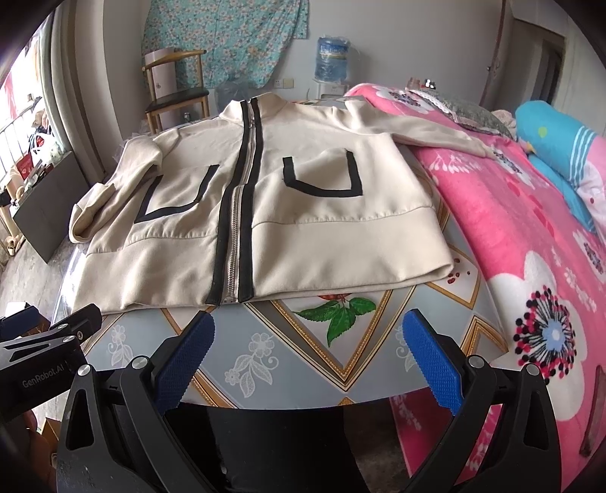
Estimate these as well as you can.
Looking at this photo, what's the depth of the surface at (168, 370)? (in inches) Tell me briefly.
Maybe 2.5 inches.
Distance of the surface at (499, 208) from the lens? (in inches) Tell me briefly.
Somewhere near 11.2 inches.
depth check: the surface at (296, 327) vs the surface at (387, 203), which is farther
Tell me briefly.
The farther one is the surface at (387, 203).
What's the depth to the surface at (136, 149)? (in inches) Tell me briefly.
14.0 inches or so.
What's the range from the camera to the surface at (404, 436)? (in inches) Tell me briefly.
Estimated at 14.6 inches.
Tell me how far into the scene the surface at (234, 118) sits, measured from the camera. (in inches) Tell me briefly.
That's 19.1 inches.
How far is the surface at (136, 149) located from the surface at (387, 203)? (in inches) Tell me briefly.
My estimate is 19.4 inches.
